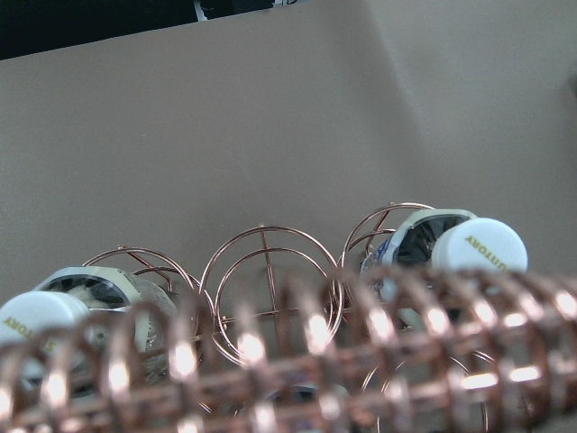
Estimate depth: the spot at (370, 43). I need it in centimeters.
45.3 centimeters.
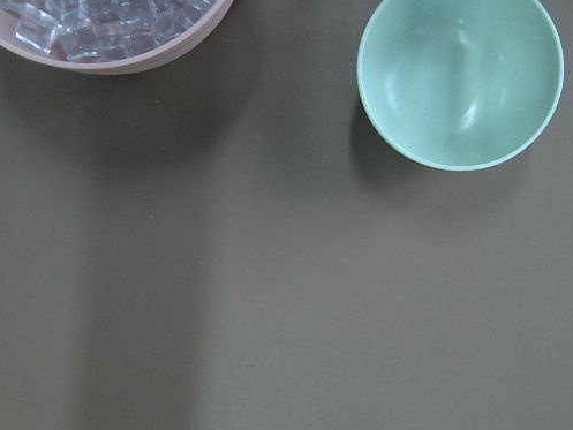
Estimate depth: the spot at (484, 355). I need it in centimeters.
40.5 centimeters.
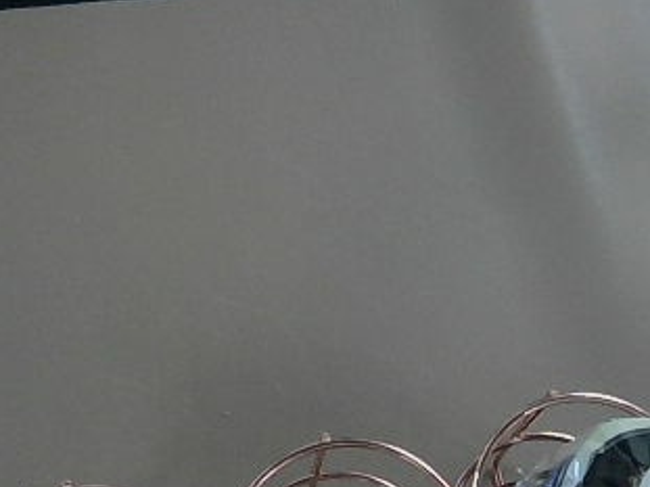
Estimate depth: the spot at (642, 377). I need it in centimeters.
47.0 centimeters.
